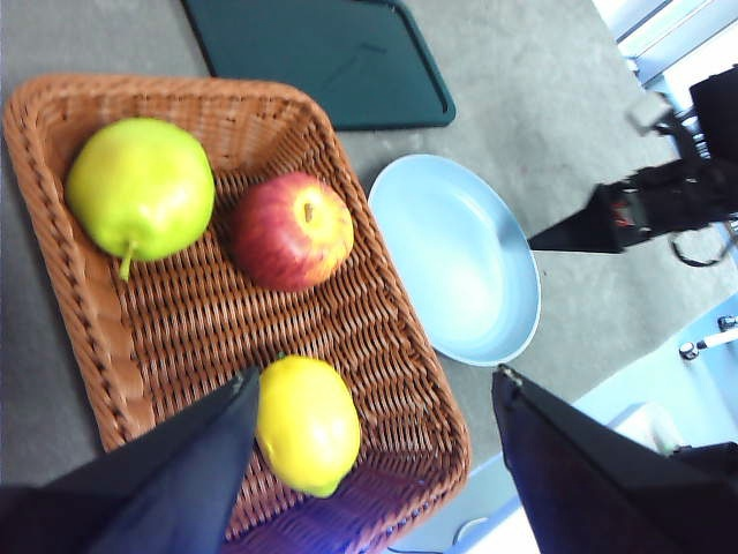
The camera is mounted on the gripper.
How far do I need to slide sideways to line up with the plate at (454, 260)? Report lengths in cm. Round it. Tell me briefly.
Maybe 7 cm right.
The gripper needs to line up with the basket at (68, 267); what side-to-side move does that take? Report lengths in cm. Round it. Tell me briefly.
14 cm left, more or less.
Along the gripper's pointing direction, would the plate at (454, 260) lie beyond a 67 cm advance?
nope
How far forward is the basket at (68, 267), measured from the fingertips along where the gripper points? Report lengths in cm. Round it. Tell me briefly.
11 cm forward.
